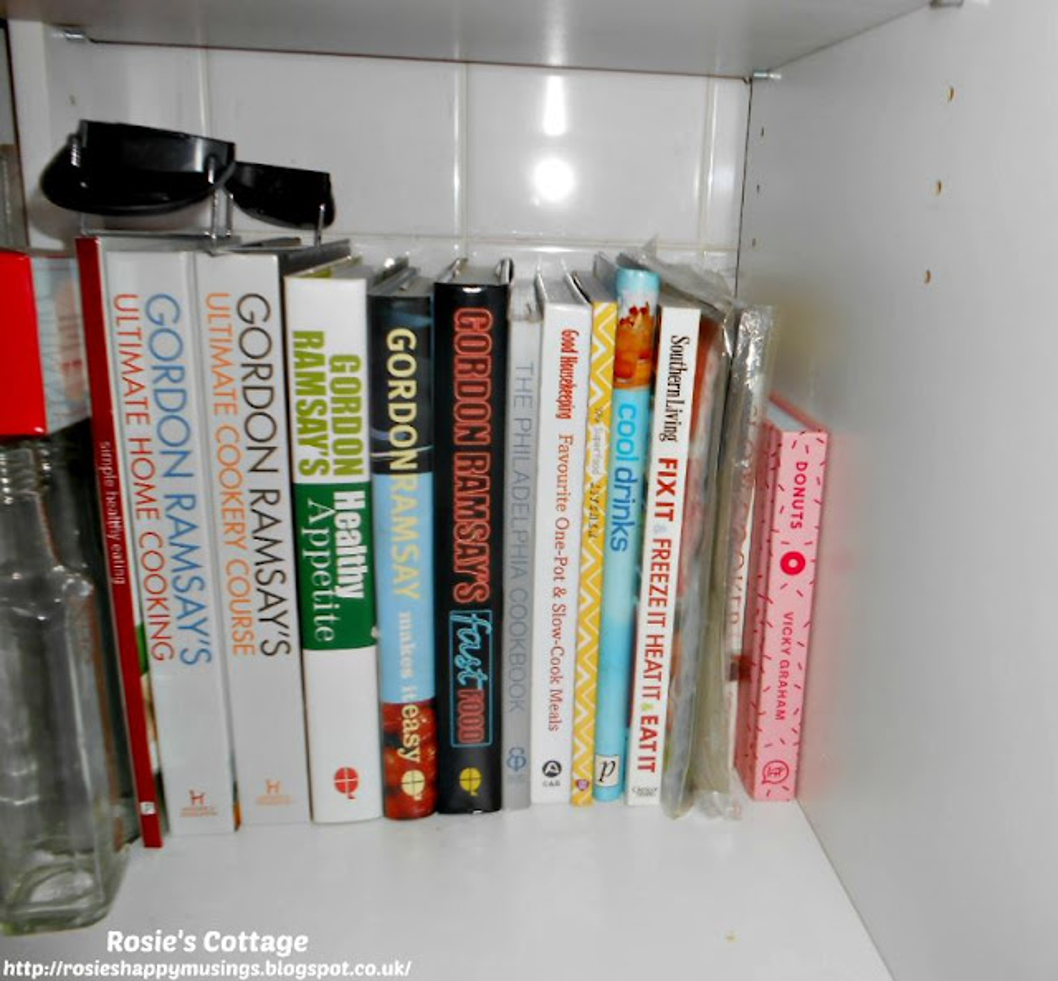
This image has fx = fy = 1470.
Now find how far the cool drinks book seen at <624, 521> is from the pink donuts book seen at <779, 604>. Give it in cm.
Measured point to point, the pink donuts book seen at <779, 604> and the cool drinks book seen at <624, 521> are 8.2 cm apart.

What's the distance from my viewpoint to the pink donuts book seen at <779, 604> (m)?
The pink donuts book seen at <779, 604> sits 0.663 m from the camera.

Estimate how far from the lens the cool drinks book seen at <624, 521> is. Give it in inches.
In camera coordinates, the cool drinks book seen at <624, 521> has a depth of 25.5 in.

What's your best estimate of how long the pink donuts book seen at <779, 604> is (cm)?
Measured end to end, the pink donuts book seen at <779, 604> is approximately 17.8 cm.

